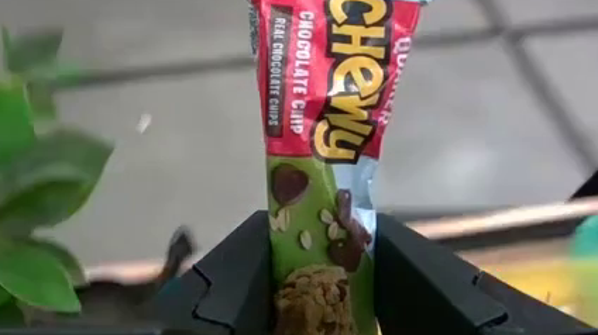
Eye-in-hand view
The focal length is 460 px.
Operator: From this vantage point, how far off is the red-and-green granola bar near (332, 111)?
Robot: 0.086 m
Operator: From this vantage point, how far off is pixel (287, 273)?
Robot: 0.093 m
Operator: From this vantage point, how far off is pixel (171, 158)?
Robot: 1.686 m
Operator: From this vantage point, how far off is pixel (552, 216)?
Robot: 0.562 m
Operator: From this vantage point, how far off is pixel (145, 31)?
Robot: 2.061 m
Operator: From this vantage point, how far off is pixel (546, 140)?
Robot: 1.766 m
